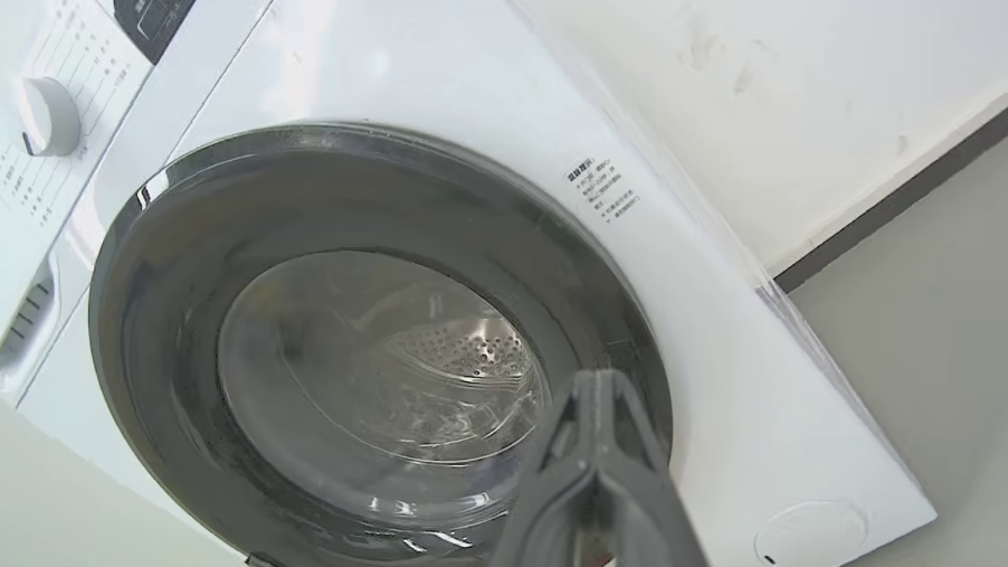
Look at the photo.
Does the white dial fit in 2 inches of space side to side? Yes
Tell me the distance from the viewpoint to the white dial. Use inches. 14.9 inches or so.
